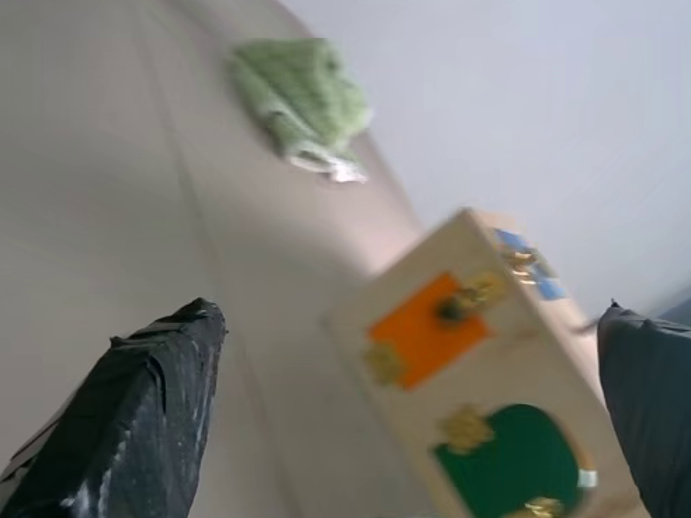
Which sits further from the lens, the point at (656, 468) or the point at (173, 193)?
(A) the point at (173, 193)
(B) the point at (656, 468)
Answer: (A)
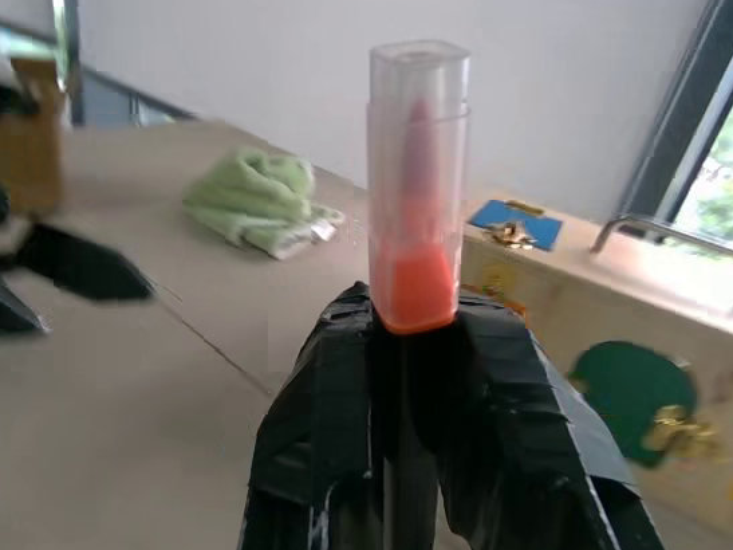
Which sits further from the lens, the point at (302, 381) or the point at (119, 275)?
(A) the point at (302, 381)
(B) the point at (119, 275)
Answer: (B)
